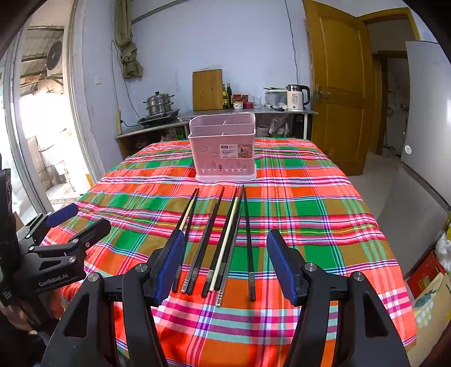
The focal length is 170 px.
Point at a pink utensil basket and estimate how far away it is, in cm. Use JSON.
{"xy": [221, 140], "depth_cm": 35.8}
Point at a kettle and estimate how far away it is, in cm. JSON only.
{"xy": [295, 96], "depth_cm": 120.7}
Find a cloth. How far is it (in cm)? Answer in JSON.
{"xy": [299, 194], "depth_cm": 32.6}
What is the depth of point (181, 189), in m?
0.390
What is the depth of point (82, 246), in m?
0.108
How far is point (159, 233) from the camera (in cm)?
27.6
